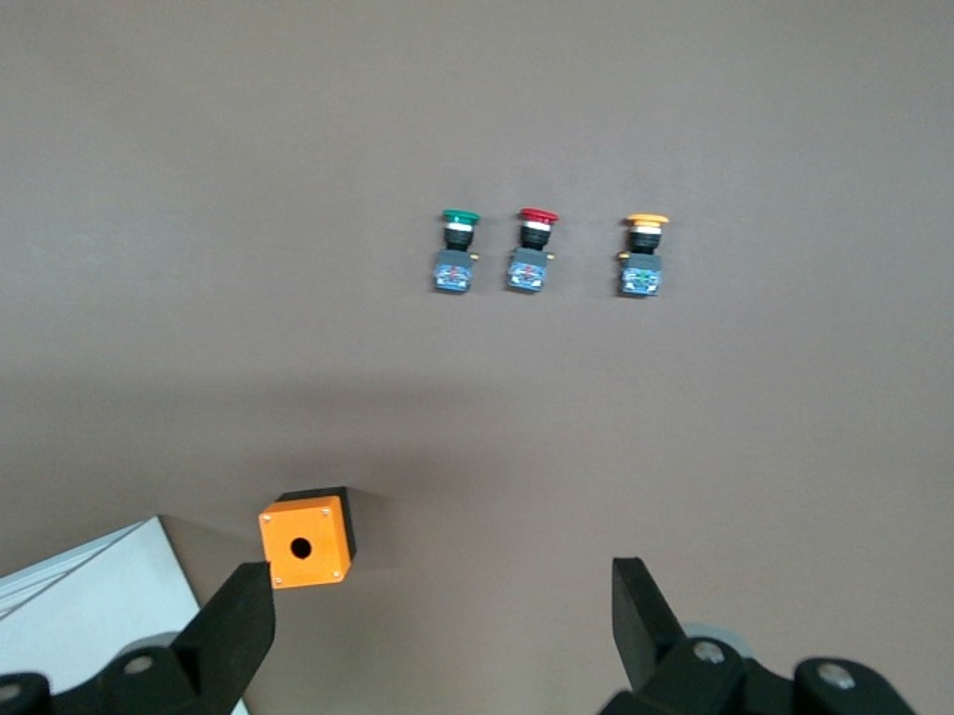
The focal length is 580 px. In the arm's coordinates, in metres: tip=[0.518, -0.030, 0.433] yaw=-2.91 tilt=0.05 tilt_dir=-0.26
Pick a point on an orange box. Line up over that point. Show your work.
Orange box: at (306, 528)
Spot straight below the gripper: (486, 379)
Error right in the image: about -0.173 m
Error up in the image: about -0.137 m
Image right, in the arm's axes = (cos(yaw), sin(yaw)) = (cos(-2.91), sin(-2.91)) = (-0.973, -0.230)
Image up, in the arm's axes = (-sin(yaw), cos(yaw)) = (0.230, -0.973)
Move = error right * image right + error up * image up = -0.173 * (-0.973, -0.230) + (-0.137) * (0.230, -0.973) = (0.137, 0.173) m
New position = tip + move = (0.518, -0.030) + (0.137, 0.173) = (0.655, 0.143) m
Distance to move = sqrt(0.137^2 + 0.173^2) = 0.221 m
Already lined up (within 0.02 m)? 0.221 >= 0.02, so no
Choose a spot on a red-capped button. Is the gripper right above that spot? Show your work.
Red-capped button: at (534, 215)
Spot straight below the gripper: (486, 379)
Error right in the image: about 0.049 m
Error up in the image: about 0.162 m
Image right, in the arm's axes = (cos(yaw), sin(yaw)) = (cos(-2.91), sin(-2.91)) = (-0.973, -0.230)
Image up, in the arm's axes = (-sin(yaw), cos(yaw)) = (0.230, -0.973)
Move = error right * image right + error up * image up = 0.049 * (-0.973, -0.230) + 0.162 * (0.230, -0.973) = (-0.010, -0.169) m
New position = tip + move = (0.518, -0.030) + (-0.010, -0.169) = (0.508, -0.199) m
Distance to move = sqrt((-0.010)^2 + (-0.169)^2) = 0.169 m
Lined up (within 0.02 m)? 0.169 >= 0.02, so no
